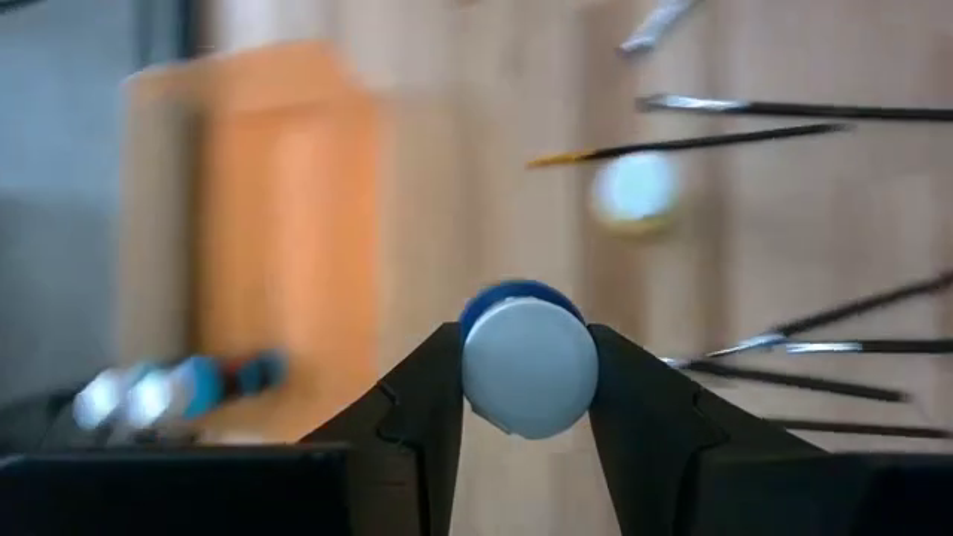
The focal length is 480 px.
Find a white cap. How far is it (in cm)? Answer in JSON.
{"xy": [530, 364], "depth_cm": 9.3}
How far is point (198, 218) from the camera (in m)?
0.407
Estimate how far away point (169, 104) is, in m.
0.373
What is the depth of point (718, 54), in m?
0.271
